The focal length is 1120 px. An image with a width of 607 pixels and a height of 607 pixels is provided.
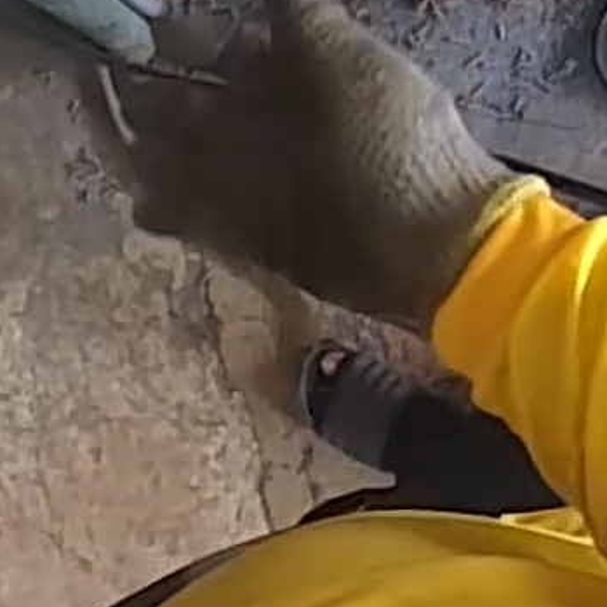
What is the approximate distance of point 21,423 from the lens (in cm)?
131.2

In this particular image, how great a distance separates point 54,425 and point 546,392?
39.74 inches

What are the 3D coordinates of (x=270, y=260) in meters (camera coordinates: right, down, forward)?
(-0.013, -0.018, 0.455)

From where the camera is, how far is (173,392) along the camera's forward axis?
129.1cm

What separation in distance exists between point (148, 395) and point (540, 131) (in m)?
0.531

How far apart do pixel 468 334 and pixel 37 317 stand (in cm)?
96.9

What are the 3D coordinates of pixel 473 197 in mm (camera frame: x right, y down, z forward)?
(61, -38, 395)

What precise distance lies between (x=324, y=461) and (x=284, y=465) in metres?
0.051

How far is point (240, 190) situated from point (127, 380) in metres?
0.872

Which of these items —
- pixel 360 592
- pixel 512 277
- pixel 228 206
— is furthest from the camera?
pixel 228 206

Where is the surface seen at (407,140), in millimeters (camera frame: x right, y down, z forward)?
(37, -58, 394)

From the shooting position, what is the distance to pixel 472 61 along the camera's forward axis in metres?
1.214

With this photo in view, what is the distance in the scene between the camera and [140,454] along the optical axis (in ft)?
4.270

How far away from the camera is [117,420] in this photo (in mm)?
1302

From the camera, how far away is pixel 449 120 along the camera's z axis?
40.0cm

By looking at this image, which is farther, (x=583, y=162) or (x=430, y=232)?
(x=583, y=162)

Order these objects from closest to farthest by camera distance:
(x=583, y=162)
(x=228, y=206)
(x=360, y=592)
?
(x=360, y=592)
(x=228, y=206)
(x=583, y=162)

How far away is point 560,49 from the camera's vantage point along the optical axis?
3.900 ft

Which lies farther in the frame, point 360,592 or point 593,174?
point 593,174

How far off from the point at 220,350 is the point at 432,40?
0.420 meters

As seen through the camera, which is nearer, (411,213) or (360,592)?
(360,592)

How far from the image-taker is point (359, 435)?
1.236m

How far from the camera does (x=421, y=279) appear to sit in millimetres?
407
